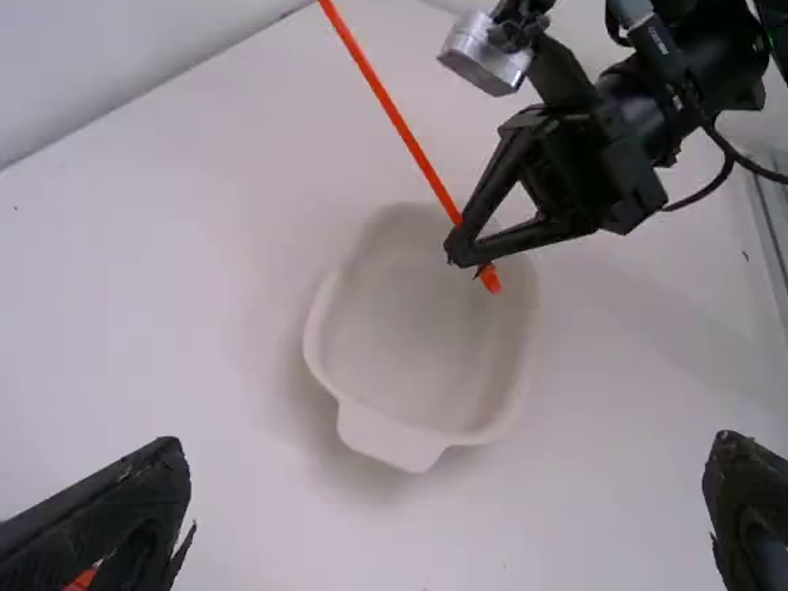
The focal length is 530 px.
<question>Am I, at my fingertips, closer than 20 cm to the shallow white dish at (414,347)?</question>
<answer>no</answer>
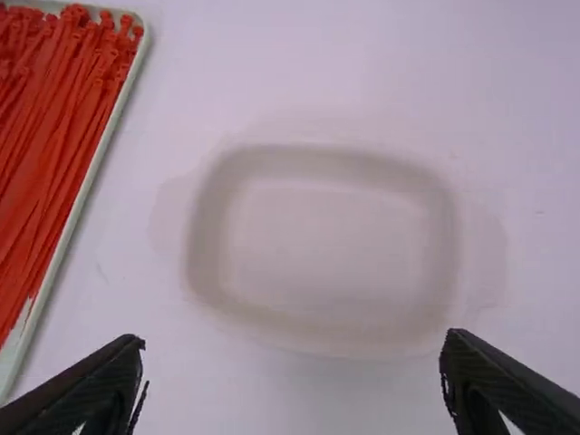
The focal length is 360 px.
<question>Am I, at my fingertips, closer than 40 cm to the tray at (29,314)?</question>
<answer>yes</answer>
